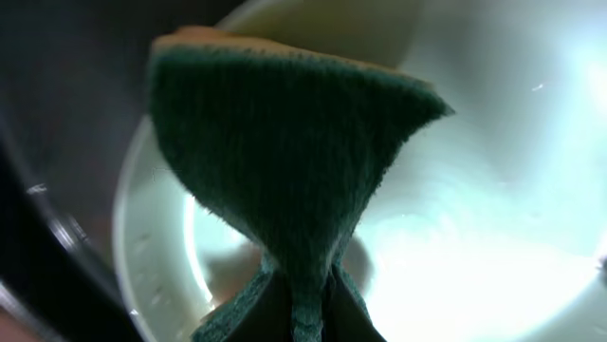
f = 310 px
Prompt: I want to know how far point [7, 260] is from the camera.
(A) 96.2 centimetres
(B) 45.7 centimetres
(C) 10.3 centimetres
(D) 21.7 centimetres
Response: (C) 10.3 centimetres

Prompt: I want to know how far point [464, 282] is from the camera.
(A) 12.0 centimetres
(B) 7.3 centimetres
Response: (A) 12.0 centimetres

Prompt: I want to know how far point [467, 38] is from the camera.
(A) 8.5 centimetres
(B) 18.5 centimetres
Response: (A) 8.5 centimetres

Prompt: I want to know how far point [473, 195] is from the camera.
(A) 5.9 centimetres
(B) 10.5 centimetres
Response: (B) 10.5 centimetres

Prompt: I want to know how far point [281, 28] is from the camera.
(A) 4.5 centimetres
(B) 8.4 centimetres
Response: (B) 8.4 centimetres

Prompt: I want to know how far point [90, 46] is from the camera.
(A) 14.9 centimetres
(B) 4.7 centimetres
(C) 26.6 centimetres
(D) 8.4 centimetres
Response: (D) 8.4 centimetres

